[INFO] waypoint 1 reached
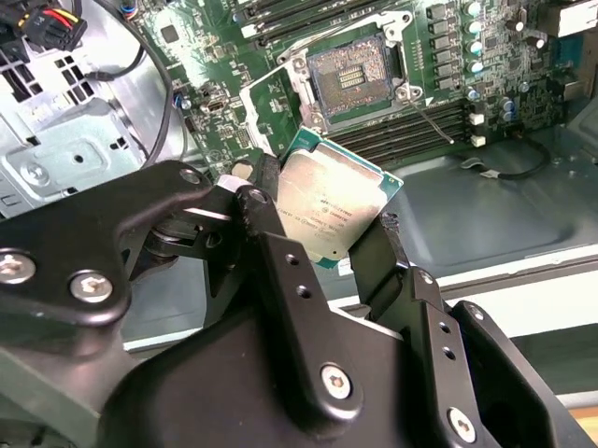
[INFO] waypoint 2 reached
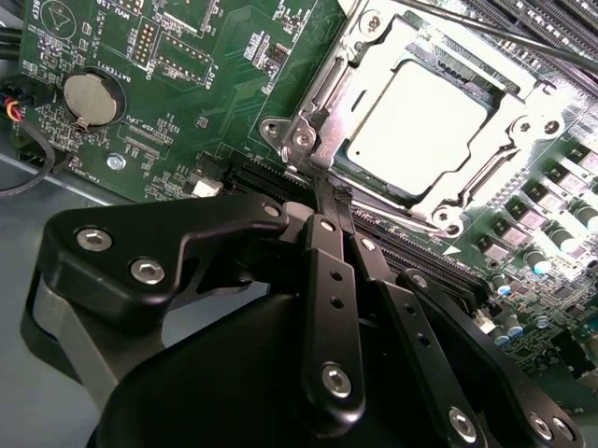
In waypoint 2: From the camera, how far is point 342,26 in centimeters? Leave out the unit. 12.6
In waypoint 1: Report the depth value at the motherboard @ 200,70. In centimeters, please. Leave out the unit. 28.9
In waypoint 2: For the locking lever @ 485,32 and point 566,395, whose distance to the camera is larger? point 566,395
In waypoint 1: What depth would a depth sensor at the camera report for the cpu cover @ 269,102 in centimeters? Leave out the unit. 30.2
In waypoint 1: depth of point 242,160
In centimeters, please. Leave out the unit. 33.1
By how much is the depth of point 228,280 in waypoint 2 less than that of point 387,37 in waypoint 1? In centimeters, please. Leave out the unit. 16.3
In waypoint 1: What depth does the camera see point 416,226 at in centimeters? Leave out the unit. 27.2
